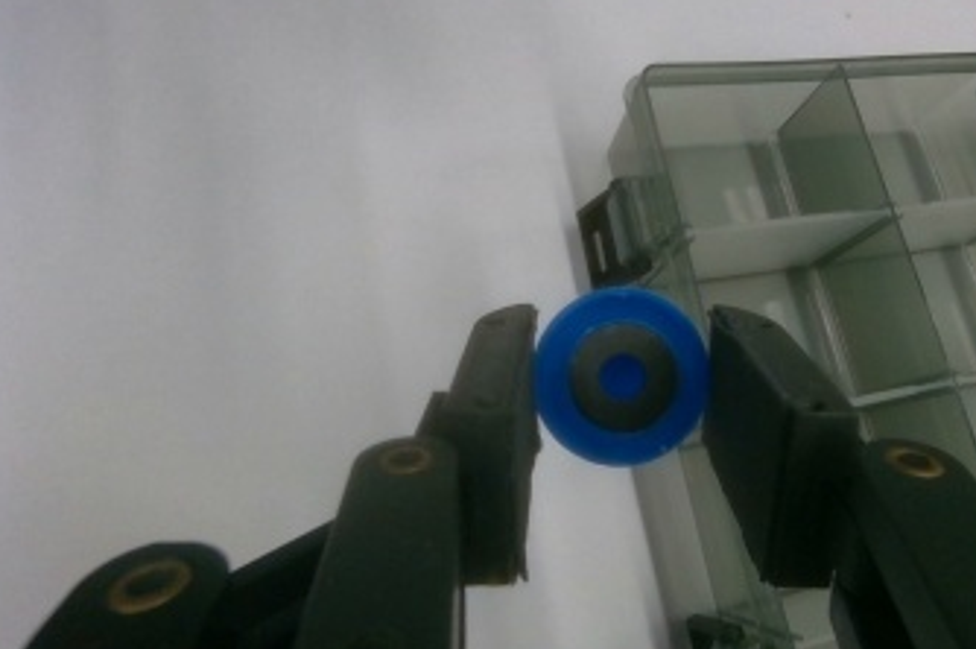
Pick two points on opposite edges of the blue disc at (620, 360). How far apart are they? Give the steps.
Real span ≈ 2.4 cm
Opposite edges: (620, 287), (620, 463)
Span in pixels = 463 - 287 = 176 px
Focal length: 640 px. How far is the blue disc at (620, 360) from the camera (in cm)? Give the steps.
Distance from the camera = focal length * real span / span in pixels = 640 * 2.4 / 176 = 8.7 cm
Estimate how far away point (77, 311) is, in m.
0.16
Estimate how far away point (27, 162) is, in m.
0.17
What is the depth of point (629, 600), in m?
0.17
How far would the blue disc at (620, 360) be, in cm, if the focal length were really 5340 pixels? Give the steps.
Distance from the camera = focal length * real span / span in pixels = 5340 * 2.4 / 176 = 72.8 cm
